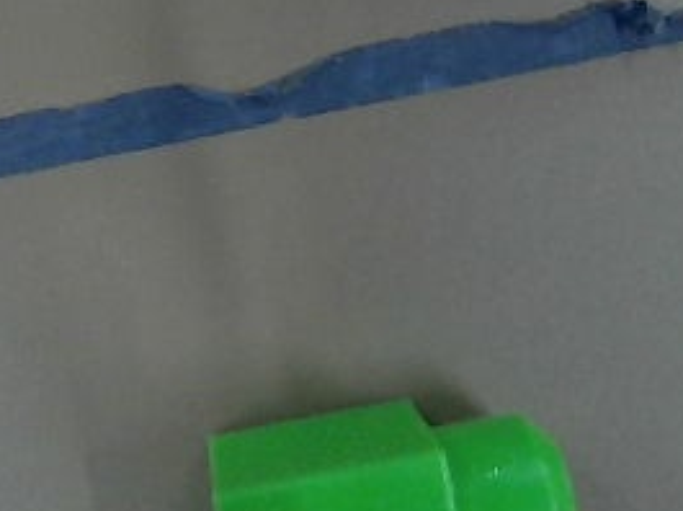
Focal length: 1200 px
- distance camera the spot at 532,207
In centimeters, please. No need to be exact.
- 22 cm
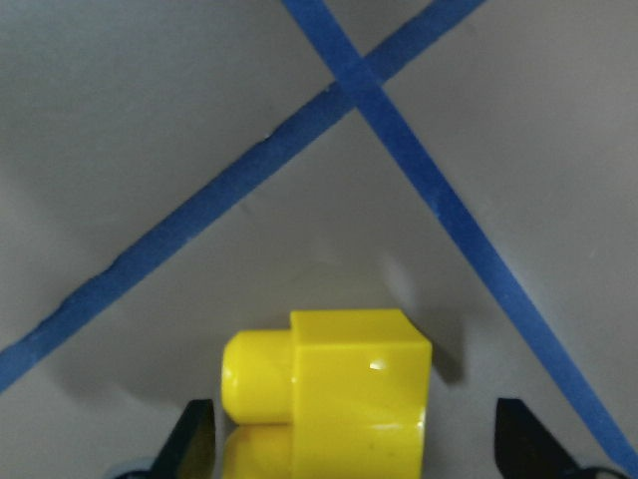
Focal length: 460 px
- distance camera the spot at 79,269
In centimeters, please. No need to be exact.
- 14 cm
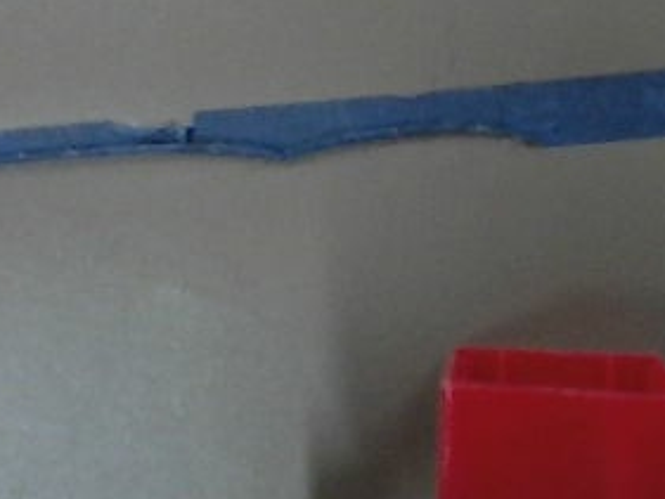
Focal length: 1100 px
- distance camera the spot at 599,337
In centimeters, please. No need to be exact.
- 16 cm
